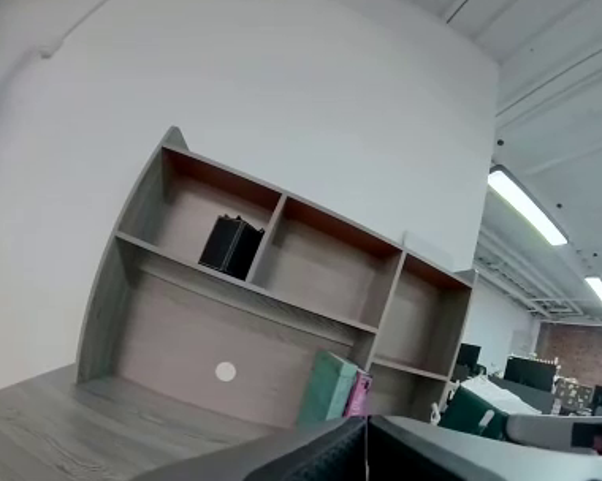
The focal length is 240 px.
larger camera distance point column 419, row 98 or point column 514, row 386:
Point column 514, row 386.
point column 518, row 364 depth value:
1.6 m.
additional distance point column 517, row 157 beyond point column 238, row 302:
1.0 m.
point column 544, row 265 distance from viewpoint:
2.5 m.
